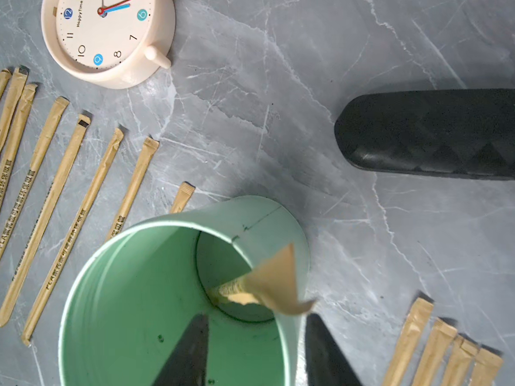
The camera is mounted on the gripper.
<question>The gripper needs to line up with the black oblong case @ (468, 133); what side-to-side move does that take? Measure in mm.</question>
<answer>151 millimeters right.</answer>
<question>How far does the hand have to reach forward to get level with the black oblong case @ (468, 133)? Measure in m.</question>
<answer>0.129 meters.</answer>
